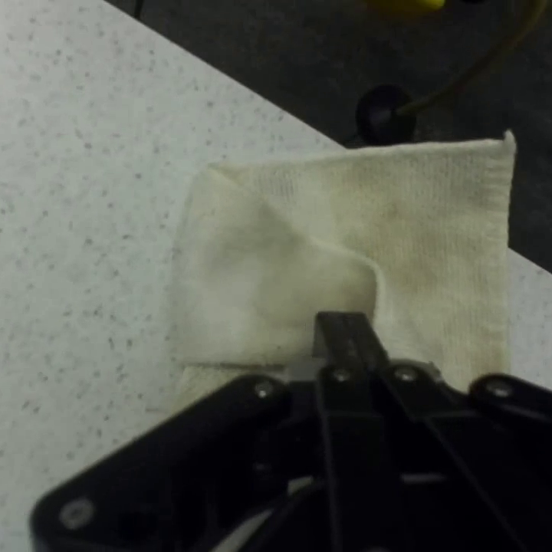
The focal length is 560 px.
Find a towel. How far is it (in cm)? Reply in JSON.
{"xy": [363, 231], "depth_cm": 20.2}
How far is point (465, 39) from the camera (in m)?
1.183
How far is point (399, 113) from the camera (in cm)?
110.9
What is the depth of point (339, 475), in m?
0.088
